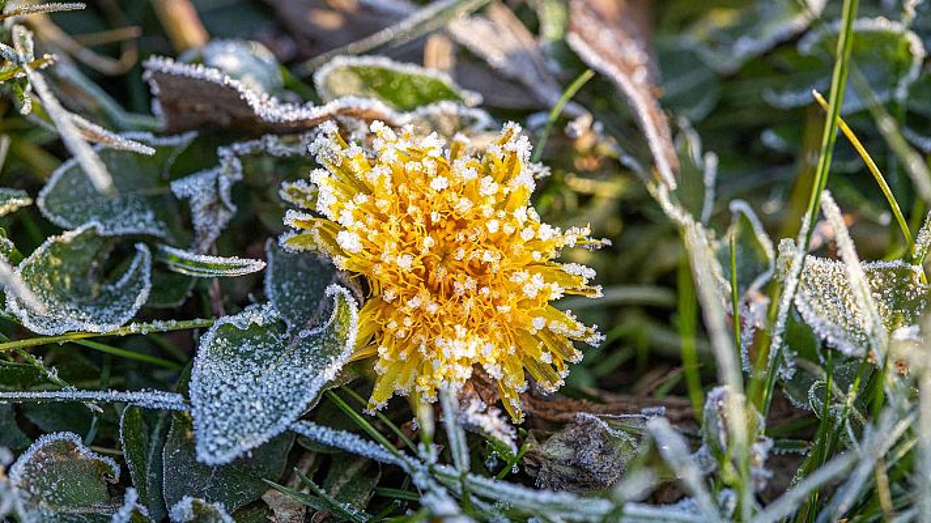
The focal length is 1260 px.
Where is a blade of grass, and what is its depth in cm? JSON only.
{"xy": [872, 171], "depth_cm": 13.7}
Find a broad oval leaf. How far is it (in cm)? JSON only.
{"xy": [263, 374], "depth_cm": 13.3}
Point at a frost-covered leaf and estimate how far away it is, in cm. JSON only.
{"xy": [239, 102], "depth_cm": 15.2}
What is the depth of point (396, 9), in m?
0.193
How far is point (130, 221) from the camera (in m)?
0.155
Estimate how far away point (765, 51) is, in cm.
19.2
